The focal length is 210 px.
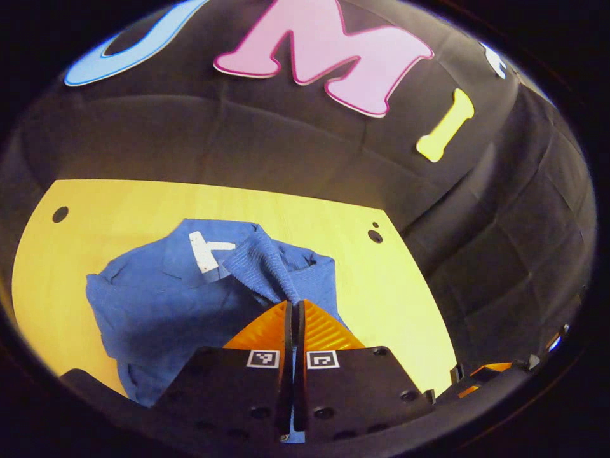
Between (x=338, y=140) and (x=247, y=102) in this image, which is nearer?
(x=247, y=102)

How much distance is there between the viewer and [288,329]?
0.326 feet

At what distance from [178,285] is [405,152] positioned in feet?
2.030

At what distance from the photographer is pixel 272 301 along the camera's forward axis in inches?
5.93

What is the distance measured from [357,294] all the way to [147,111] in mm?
596

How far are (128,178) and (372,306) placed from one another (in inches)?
25.96

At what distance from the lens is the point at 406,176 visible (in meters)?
0.565

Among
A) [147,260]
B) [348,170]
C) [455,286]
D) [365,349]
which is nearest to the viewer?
[365,349]

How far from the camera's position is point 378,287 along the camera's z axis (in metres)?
0.437

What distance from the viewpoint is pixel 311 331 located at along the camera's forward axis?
0.320 feet

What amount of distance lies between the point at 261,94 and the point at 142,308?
1.477ft

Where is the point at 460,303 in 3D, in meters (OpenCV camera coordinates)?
(0.721, 0.376, 0.665)

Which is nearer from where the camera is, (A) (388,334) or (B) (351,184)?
(A) (388,334)

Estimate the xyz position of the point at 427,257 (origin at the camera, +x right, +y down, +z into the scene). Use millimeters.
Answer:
(587, 151, 839)

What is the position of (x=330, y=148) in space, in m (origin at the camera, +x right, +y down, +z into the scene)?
(0.062, -0.214, 0.440)

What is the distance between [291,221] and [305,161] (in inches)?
6.54

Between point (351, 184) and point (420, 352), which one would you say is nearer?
point (420, 352)

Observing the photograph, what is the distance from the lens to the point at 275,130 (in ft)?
1.203

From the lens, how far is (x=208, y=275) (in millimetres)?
307

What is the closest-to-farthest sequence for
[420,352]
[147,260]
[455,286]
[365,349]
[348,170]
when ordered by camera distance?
[365,349], [147,260], [420,352], [348,170], [455,286]

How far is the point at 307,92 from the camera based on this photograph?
11.96 inches

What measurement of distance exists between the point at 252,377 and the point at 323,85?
446mm

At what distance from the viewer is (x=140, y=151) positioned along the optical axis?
0.293 metres
